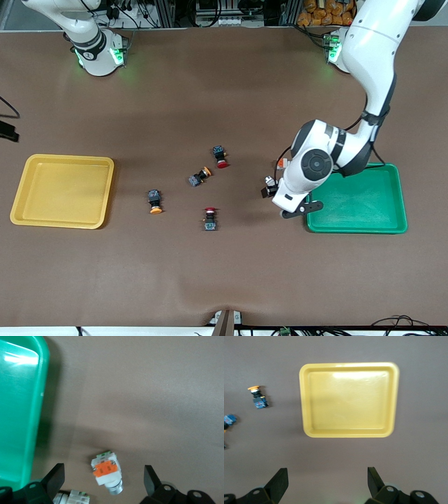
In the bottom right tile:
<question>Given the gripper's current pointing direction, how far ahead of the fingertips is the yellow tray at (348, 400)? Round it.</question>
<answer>35 centimeters</answer>
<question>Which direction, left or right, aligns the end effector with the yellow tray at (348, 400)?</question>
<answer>right</answer>
